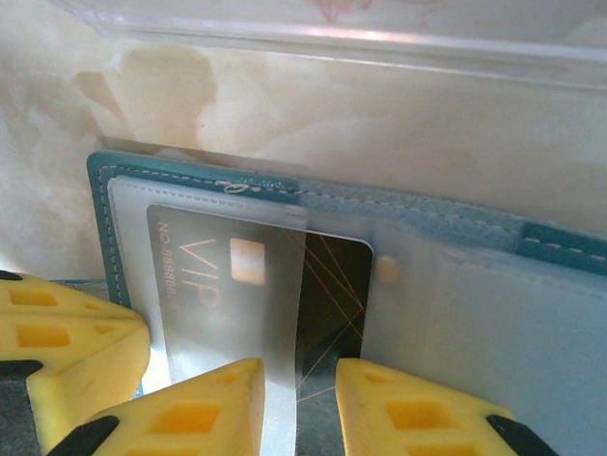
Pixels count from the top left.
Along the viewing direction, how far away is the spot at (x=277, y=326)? 0.092 m
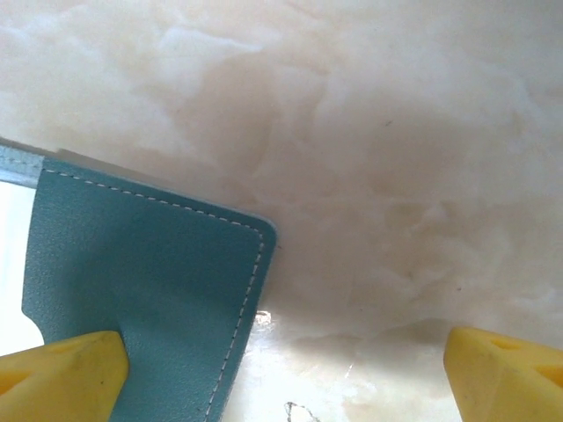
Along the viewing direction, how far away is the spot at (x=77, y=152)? 0.082 m
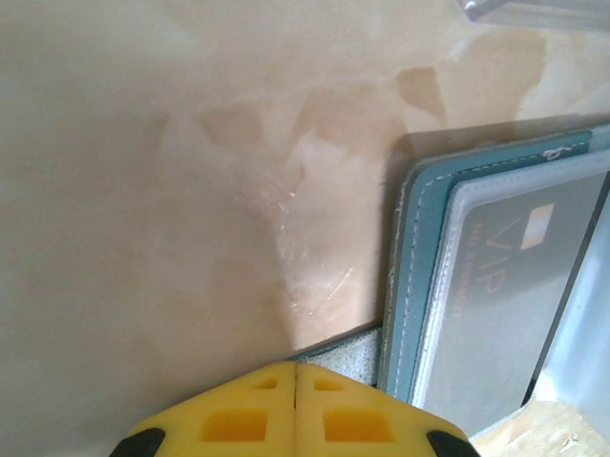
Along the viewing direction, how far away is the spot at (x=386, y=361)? 0.102 m
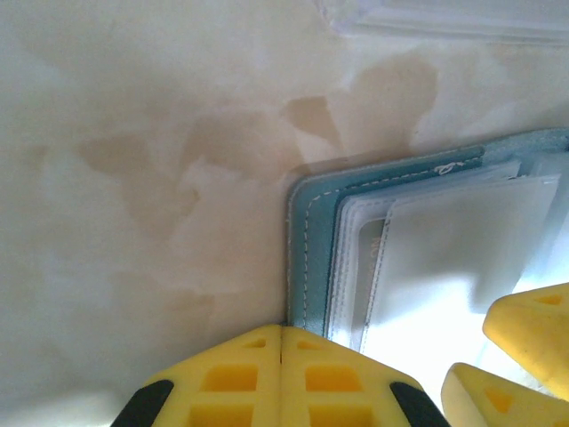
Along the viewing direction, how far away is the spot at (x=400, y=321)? 0.107 m
